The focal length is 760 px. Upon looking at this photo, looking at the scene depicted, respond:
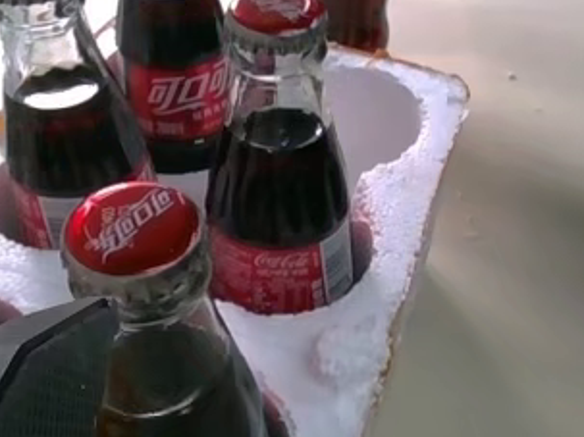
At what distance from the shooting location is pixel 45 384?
3.02 inches

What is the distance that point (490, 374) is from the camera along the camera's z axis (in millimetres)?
319

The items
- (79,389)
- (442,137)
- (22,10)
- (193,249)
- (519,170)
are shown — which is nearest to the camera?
(79,389)

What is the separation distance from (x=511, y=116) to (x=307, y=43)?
11.37 inches

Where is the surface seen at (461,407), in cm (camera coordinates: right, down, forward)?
(7.0, 7.8, 30.6)

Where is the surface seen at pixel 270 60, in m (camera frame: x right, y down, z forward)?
(-0.005, -0.041, 0.200)

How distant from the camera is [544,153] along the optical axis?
434 millimetres

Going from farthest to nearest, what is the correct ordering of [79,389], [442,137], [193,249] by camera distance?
[442,137], [193,249], [79,389]

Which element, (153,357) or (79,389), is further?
(153,357)

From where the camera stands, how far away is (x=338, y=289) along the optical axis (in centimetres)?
23.5

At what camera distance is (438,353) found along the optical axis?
326 mm

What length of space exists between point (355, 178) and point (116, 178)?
0.093 m

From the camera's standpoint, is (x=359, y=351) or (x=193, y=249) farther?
(x=359, y=351)

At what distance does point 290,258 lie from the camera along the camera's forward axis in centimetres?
22.3

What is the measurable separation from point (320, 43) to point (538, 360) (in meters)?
0.191

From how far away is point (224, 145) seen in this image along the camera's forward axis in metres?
0.222

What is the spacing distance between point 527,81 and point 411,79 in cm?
20.6

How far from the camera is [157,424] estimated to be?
15.4cm

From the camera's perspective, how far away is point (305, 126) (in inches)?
8.33

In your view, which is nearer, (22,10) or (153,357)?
(153,357)

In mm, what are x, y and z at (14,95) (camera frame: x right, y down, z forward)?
(-83, -37, 230)

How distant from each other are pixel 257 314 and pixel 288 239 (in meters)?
0.027

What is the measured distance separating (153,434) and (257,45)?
0.101 meters
